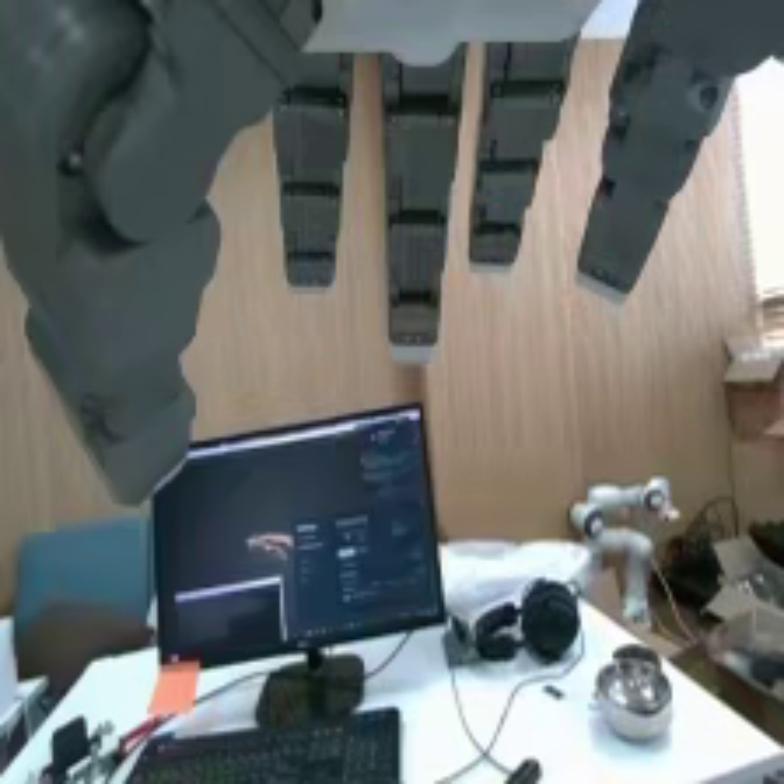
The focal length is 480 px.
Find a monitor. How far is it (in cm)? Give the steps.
Pixel: (313, 537)
Edge pixels: (157, 562), (435, 529)
Apparent span = sqrt((435 - 157)**2 + (562 - 529)**2) = 280 px
Physical span ~ 54.6 cm
Depth = focal length * physical span / apparent span = 480 * 54.6 / 280 = 93.6 cm
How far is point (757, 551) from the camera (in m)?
2.403
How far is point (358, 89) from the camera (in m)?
2.714
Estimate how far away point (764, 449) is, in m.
2.876
